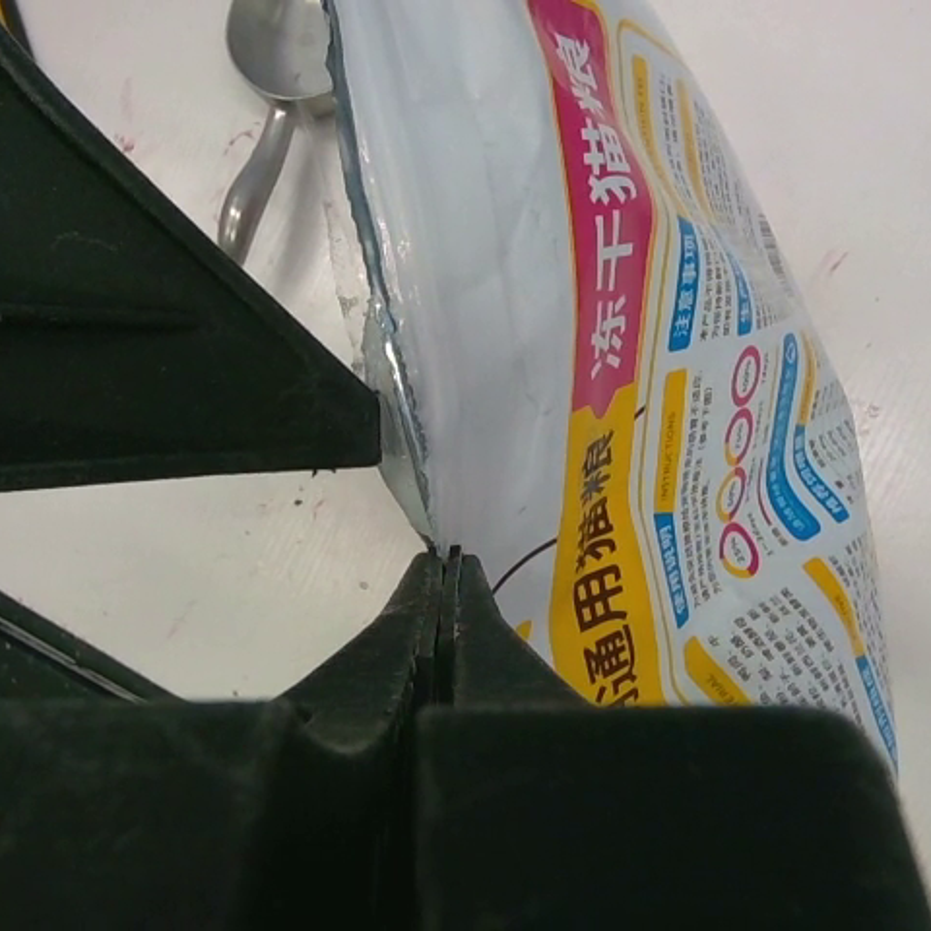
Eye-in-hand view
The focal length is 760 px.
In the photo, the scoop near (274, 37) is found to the left of the gripper.
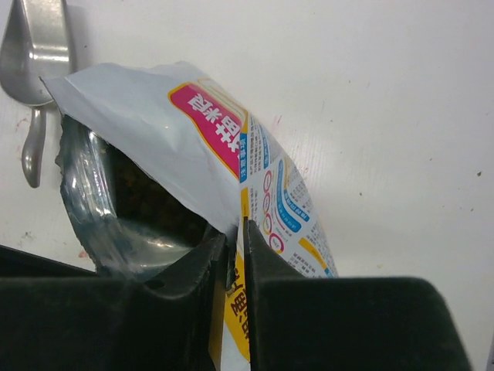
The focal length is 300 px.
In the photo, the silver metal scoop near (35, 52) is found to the left of the gripper.
